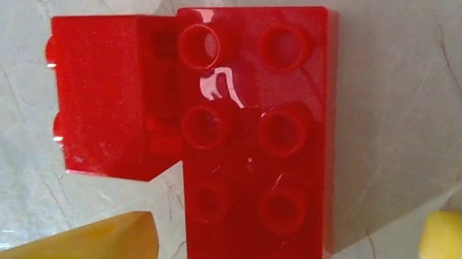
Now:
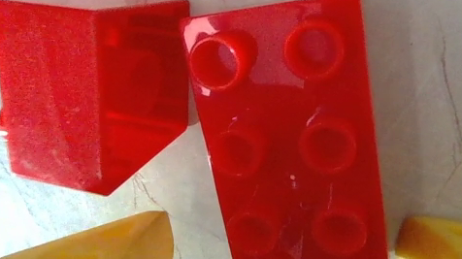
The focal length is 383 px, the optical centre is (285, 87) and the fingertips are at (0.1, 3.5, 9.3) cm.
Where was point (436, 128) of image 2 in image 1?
[445, 111]
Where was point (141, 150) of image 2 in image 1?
[174, 148]
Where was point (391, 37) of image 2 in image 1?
[394, 29]
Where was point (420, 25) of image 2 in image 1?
[418, 16]
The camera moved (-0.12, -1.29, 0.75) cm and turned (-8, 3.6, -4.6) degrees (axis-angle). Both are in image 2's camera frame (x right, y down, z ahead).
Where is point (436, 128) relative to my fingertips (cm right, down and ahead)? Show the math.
In image 1: (445, 111)
Lens distortion: small
With the camera's turn undone = (445, 111) rotated by (8, -3.6, 4.6) degrees = (417, 69)
Parallax in y = 69 - 128 = -59 px
Pixels from centre = 69 - 87 = -18 px
Depth = (focal length * move down - pixels from centre * move ahead) / parallax = (383 * (-1.29) - (-18) * 0.75) / (-59) = (-494.07 - (-13.5)) / (-59) = -480.57 / (-59) = 8.1 cm
Right of the camera = (x - centre x) * depth / focal length = (436 - 285) * 8.1 / 383 = 3.2 cm
Down from the camera = (y - centre y) * depth / focal length = (128 - 87) * 8.1 / 383 = 0.9 cm
From the fingertips = (right, down, depth) - fingertips = (3.2, 0.9, 8.1) - (0.1, 3.5, 9.3) = (3.1, -2.6, -1.2) cm
Between the fingers? no
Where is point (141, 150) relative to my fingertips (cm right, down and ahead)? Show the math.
In image 1: (174, 148)
Lens distortion: small
With the camera's turn undone = (174, 148) rotated by (8, -3.6, 4.6) degrees = (146, 85)
Parallax in y = 85 - 150 = -65 px
Pixels from centre = 85 - 87 = -2 px
Depth = (focal length * move down - pixels from centre * move ahead) / parallax = (383 * (-1.29) - (-2) * 0.75) / (-65) = (-494.07 - (-1.5)) / (-65) = -492.57 / (-65) = 7.6 cm
Right of the camera = (x - centre x) * depth / focal length = (141 - 285) * 7.6 / 383 = -2.9 cm
Down from the camera = (y - centre y) * depth / focal length = (150 - 87) * 7.6 / 383 = 1.3 cm
From the fingertips = (right, down, depth) - fingertips = (-2.9, 1.3, 7.6) - (0.1, 3.5, 9.3) = (-3.0, -2.2, -1.7) cm
Between the fingers? no
